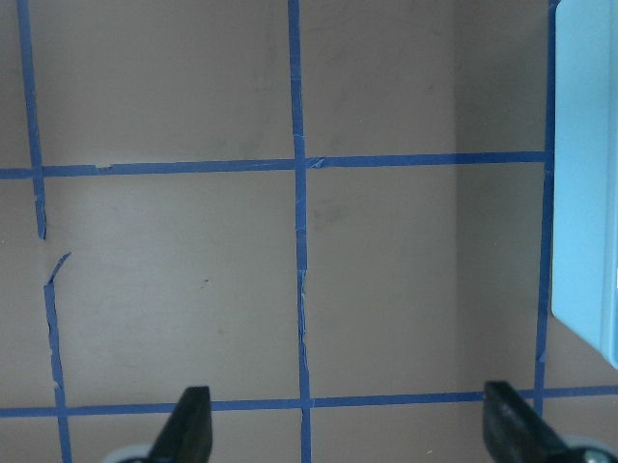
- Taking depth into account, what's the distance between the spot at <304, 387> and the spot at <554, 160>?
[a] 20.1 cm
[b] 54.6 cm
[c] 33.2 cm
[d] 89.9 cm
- [c] 33.2 cm
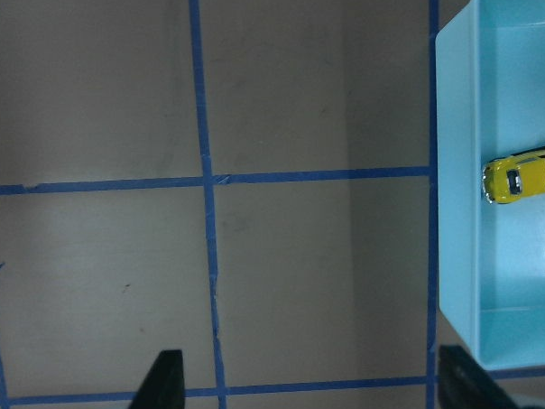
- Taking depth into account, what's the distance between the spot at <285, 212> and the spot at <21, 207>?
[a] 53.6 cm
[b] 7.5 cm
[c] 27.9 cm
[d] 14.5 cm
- [c] 27.9 cm
